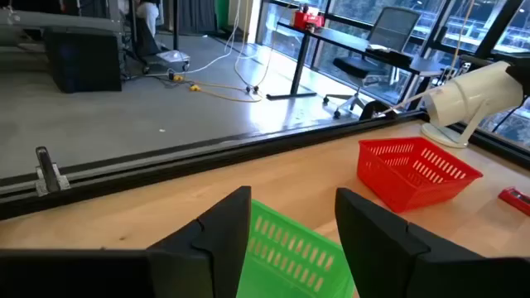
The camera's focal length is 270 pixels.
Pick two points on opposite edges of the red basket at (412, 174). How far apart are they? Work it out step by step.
Physical size ≈ 17.1 cm
Edges: (359, 177), (477, 170)
Apparent size = sqrt((477 - 359)^2 + (177 - 170)^2) = 118 px
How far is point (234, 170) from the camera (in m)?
0.379
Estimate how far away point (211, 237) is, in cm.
6.5
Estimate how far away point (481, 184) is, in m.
0.480
